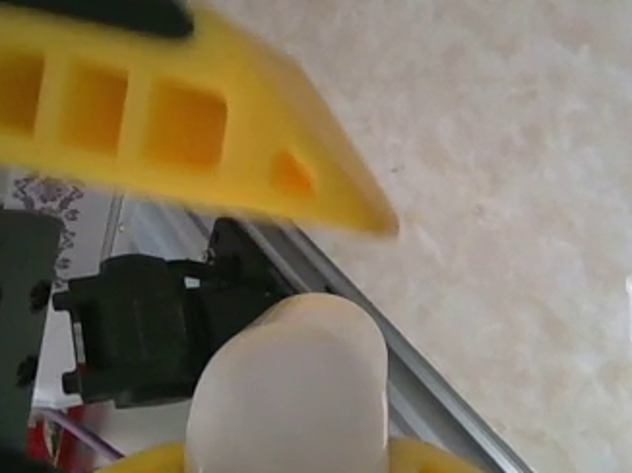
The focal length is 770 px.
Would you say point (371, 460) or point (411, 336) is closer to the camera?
point (371, 460)

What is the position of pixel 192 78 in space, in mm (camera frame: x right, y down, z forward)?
(-15, -20, 93)

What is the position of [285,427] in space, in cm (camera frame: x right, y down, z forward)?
(-0.3, 1.9, 7.7)

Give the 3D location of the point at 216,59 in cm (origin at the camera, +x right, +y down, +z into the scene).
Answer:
(-1.2, -2.2, 9.3)

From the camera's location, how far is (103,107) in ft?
0.316

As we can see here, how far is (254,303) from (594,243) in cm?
22.9

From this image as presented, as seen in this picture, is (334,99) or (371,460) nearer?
(371,460)

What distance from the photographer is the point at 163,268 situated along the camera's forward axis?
1.530ft

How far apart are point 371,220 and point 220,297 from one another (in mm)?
389

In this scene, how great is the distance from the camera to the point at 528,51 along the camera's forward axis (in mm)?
357

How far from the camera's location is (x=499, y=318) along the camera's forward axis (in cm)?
37.7

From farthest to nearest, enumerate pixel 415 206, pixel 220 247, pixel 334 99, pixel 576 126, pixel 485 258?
pixel 220 247
pixel 334 99
pixel 415 206
pixel 485 258
pixel 576 126

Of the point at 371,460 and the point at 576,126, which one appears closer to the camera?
the point at 371,460

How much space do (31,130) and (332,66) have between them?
1.304 feet

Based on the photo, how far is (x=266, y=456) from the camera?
7.5 centimetres

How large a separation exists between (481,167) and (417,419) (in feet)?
0.477

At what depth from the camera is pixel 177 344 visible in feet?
1.473

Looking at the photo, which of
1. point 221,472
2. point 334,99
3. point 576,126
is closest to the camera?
point 221,472

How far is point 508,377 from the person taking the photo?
0.374 meters

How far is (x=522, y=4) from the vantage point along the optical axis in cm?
36.0

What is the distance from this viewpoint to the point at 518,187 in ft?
1.199

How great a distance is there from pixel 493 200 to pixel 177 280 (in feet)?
0.653

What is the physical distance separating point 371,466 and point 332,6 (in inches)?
17.14
